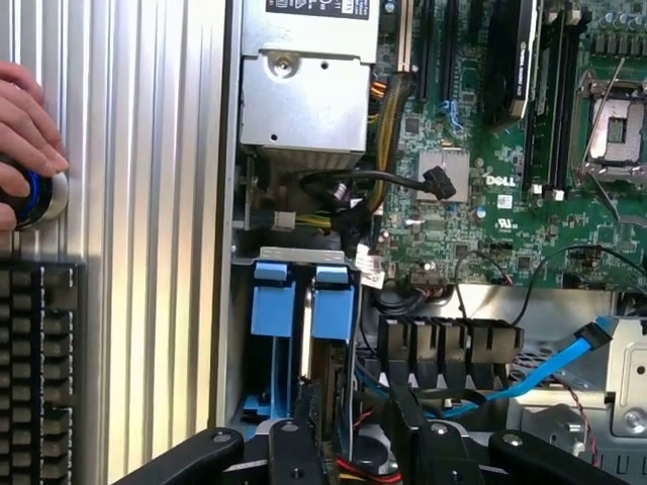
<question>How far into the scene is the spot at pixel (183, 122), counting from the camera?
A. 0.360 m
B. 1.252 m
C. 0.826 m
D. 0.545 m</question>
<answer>A</answer>
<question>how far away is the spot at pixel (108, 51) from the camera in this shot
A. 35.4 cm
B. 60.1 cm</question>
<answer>A</answer>
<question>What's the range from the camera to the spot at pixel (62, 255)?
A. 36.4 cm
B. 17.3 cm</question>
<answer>A</answer>
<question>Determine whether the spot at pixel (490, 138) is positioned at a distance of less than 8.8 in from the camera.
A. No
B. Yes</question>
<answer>A</answer>
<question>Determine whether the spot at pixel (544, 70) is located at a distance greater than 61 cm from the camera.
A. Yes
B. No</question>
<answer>B</answer>
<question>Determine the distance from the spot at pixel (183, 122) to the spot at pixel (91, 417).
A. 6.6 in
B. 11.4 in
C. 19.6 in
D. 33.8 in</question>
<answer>B</answer>
